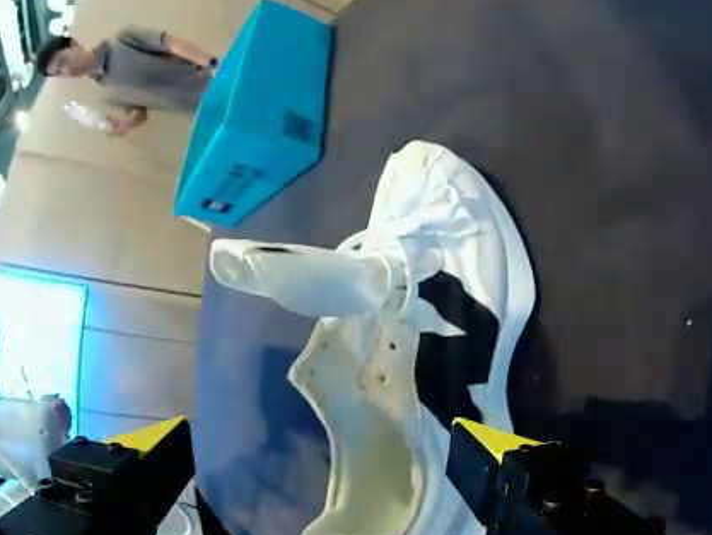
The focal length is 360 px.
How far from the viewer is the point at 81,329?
1.38 metres

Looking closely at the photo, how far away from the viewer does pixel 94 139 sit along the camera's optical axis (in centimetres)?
158.5

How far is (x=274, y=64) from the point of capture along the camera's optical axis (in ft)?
1.49

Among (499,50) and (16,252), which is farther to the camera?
(16,252)

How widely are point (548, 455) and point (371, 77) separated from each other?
44.7 centimetres

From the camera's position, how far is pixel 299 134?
0.46 meters

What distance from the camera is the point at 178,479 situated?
8.8 centimetres

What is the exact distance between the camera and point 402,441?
0.660ft

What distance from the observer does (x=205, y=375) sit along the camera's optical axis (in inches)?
30.19

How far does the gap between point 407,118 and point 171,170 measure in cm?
196.3

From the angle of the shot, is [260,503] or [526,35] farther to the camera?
[260,503]

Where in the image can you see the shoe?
(417, 368)

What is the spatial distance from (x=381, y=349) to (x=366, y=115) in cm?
32.8

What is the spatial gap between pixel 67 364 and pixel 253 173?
1.59 metres

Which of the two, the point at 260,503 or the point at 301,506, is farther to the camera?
the point at 260,503

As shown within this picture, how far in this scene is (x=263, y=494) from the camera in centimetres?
44.3

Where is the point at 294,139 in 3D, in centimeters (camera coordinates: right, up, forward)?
(-7.9, 17.2, 45.4)

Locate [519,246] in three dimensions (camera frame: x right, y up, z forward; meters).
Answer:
(0.104, 0.014, 0.212)
